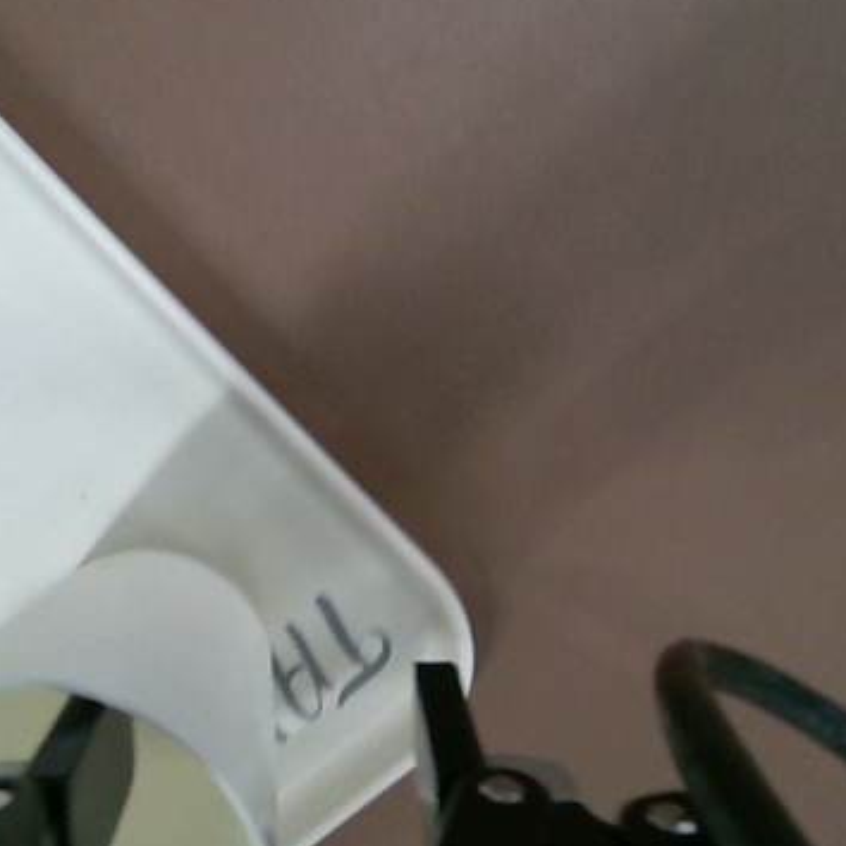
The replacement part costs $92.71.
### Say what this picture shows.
A close-up of the corner of a white tray with dark handwriting on it, a white cup-like object and black gripper parts, all over a plain brownish surface.

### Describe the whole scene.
A white tray with a rounded corner and a raised rim comes in from the left, with dark handwriting near its corner and a white, round-rimmed object like a cup in front of it. Black gripper parts with metal screws and a dark cable run along the bottom edge. The rest of the view is a plain brownish surface with soft shadows.

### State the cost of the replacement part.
$92.71

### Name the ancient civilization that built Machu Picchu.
The Inca

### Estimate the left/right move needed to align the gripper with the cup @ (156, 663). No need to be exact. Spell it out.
two centimetres to the left

